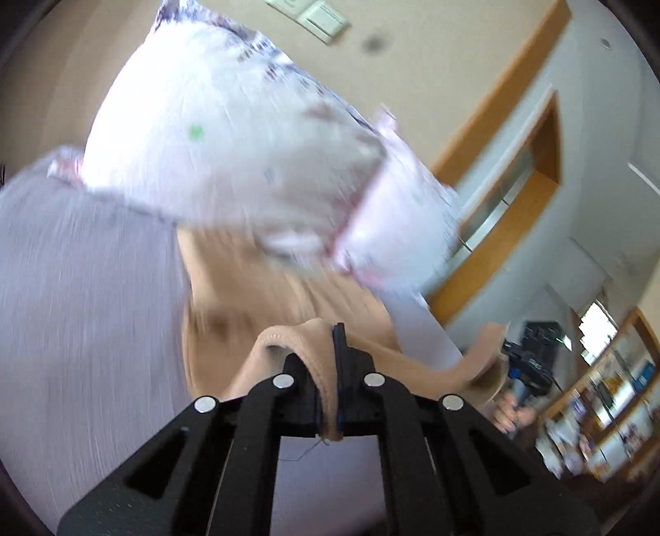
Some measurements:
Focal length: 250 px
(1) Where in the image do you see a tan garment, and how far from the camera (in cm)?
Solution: column 256, row 288, 35.6 cm
